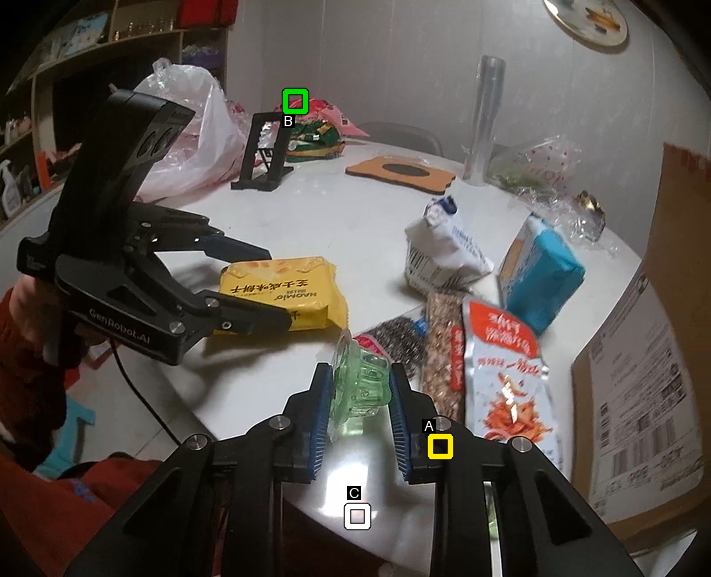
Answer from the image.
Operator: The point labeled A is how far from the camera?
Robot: ~0.071 m
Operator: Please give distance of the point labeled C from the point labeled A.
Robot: ~0.069 m
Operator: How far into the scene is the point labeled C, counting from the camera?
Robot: ~0.099 m
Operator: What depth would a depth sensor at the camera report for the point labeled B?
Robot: ~0.639 m
